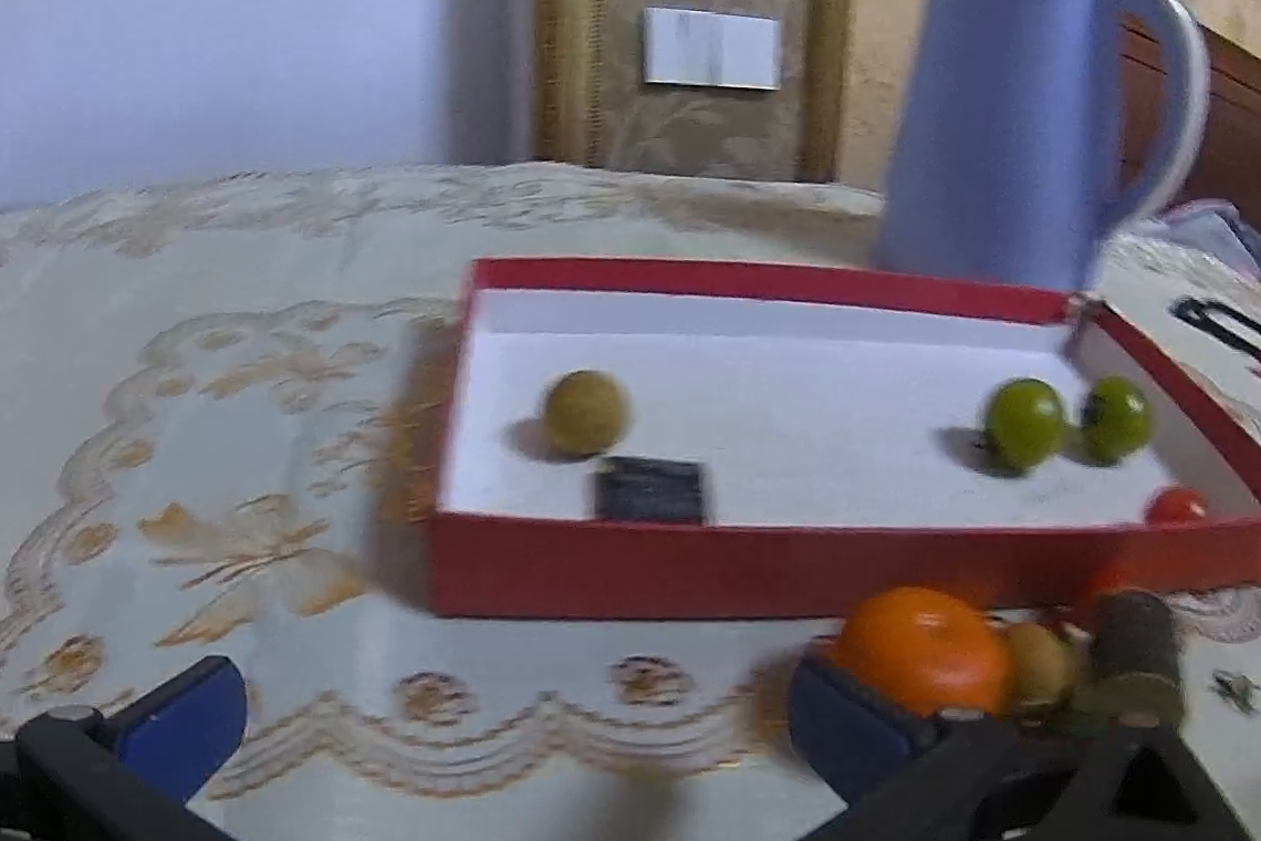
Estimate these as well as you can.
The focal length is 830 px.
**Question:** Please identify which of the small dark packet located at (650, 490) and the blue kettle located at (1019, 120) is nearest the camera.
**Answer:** the small dark packet

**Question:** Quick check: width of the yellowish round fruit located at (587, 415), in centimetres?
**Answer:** 3.0 centimetres

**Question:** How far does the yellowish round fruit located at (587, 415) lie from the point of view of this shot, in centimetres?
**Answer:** Roughly 26.0 centimetres from the viewpoint.

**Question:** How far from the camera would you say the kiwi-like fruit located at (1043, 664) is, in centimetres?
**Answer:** About 16.3 centimetres from the camera.

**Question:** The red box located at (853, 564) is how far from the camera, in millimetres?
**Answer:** Roughly 194 millimetres from the viewpoint.

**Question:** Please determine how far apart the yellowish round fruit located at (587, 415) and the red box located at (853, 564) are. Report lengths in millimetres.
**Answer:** Straight line: 99 millimetres.

